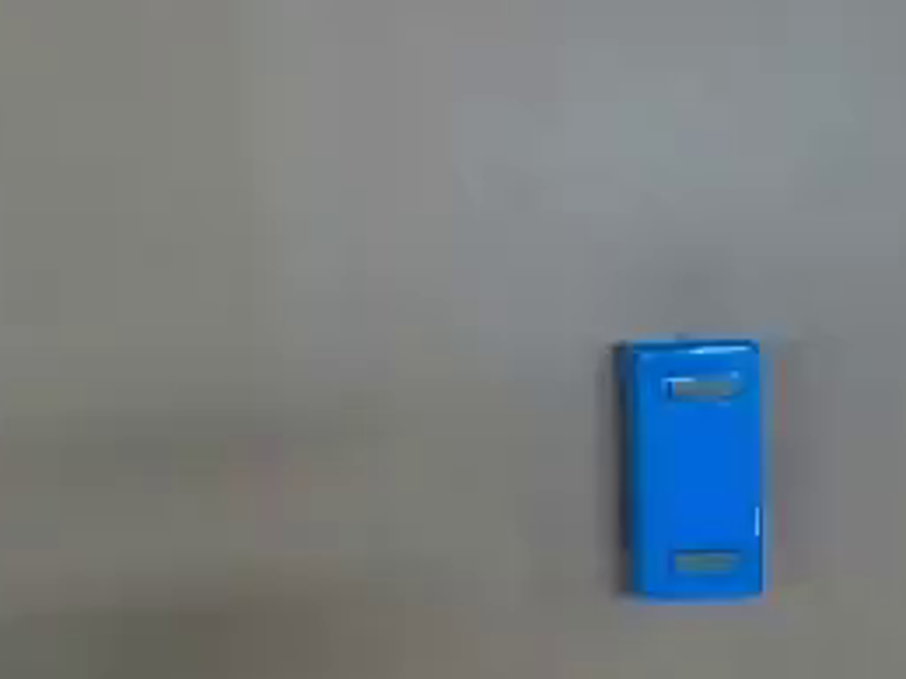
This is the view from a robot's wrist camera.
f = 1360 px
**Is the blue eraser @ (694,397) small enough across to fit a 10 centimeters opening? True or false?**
true

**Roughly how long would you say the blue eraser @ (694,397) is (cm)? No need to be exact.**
approx. 11 centimeters

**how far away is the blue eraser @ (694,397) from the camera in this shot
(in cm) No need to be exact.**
approx. 55 centimeters

